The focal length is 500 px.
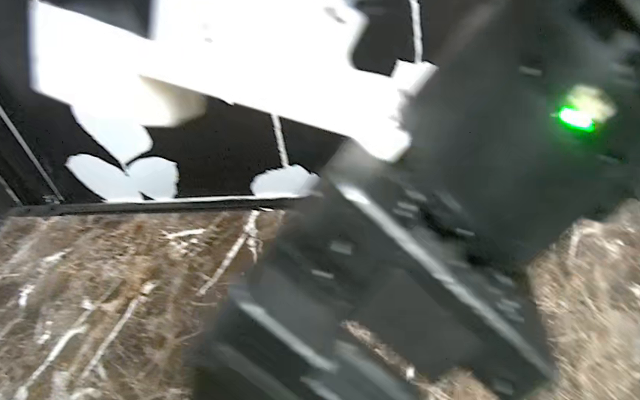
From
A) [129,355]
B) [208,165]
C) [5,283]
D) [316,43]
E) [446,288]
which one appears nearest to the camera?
[446,288]

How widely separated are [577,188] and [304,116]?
0.238ft

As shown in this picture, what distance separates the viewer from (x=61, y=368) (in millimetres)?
466

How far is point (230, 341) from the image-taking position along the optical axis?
91 millimetres

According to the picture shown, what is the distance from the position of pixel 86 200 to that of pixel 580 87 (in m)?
0.746

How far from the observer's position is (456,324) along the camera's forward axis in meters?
0.094

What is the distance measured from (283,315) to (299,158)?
54.7 cm

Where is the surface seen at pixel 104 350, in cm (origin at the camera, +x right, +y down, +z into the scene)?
(-18.1, 12.5, 47.2)

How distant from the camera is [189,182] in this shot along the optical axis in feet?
2.290

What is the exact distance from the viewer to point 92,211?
0.645 metres

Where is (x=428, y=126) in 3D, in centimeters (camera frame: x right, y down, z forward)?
(2.4, -1.5, 10.8)

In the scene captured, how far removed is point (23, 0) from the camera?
1.955 ft

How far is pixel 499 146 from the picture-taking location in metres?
0.099

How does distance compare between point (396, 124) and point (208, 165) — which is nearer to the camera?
point (396, 124)

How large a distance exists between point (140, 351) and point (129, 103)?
371mm

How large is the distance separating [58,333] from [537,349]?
0.497 m

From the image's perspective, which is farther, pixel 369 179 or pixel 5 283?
pixel 5 283

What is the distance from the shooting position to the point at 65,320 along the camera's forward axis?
51.2cm

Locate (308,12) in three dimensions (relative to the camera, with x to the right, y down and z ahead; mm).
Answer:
(-1, -43, 135)

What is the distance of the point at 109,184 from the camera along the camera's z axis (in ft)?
2.383

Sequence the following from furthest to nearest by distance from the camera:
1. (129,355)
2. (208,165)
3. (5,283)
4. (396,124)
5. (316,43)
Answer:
(208,165)
(5,283)
(129,355)
(316,43)
(396,124)

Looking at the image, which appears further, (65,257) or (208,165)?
(208,165)
